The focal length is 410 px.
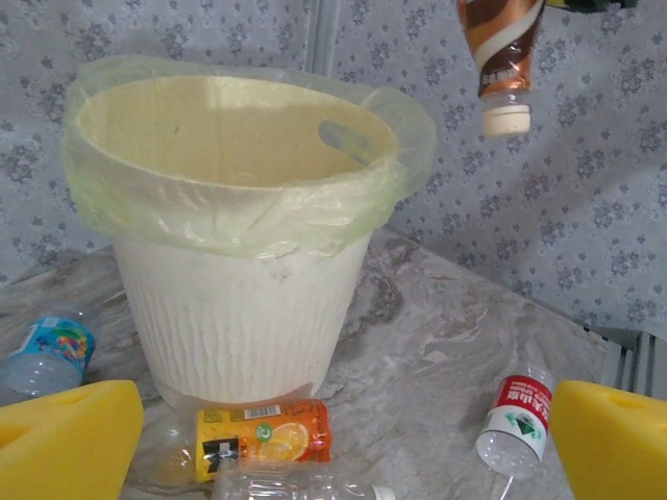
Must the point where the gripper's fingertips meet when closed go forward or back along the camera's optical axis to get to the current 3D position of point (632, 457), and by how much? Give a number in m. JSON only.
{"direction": "back", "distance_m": 0.025}

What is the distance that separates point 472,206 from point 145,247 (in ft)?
2.06

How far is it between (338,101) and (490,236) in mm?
456

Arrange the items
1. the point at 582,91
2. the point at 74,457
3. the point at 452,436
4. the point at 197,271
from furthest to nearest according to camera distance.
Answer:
the point at 582,91 → the point at 452,436 → the point at 197,271 → the point at 74,457

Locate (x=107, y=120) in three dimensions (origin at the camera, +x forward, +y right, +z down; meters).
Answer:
(0.338, -0.192, -0.109)

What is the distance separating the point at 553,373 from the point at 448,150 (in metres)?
0.41

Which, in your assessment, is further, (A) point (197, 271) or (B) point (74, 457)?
(A) point (197, 271)

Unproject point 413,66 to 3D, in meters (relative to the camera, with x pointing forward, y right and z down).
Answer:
(0.730, 0.134, -0.331)

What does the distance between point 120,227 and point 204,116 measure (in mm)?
224

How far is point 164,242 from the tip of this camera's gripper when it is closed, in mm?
216

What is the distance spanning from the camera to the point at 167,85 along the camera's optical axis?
1.329 feet

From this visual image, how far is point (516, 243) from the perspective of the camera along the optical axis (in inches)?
29.49

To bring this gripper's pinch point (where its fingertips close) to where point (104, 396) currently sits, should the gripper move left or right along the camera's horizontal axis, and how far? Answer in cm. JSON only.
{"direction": "left", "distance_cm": 4.8}

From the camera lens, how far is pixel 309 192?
0.852ft

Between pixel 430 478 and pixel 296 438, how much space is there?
0.512 feet

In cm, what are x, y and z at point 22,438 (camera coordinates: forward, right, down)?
(6.5, -5.1, 3.0)

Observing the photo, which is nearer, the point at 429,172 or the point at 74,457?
the point at 74,457

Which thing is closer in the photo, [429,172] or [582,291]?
[429,172]

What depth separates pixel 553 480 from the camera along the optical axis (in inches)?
17.35

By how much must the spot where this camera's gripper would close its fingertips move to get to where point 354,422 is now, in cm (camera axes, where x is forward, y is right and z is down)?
(36.8, 1.7, 15.9)

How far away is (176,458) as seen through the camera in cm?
38.9

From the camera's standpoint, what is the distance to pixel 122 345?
0.50 metres

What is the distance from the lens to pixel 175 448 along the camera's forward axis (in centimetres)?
40.3

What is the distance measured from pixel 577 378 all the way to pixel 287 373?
428 millimetres

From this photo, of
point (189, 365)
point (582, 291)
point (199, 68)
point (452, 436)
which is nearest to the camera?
point (189, 365)

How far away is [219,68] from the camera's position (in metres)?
0.45

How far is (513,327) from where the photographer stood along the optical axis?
63.4 cm
